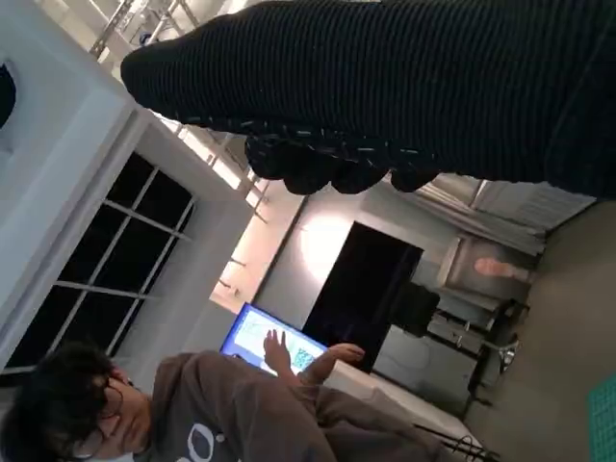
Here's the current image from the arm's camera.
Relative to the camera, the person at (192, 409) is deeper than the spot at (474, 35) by 0.586 m.
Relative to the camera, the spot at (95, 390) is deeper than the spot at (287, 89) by 0.540 m.
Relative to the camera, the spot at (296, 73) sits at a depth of 0.072 m.
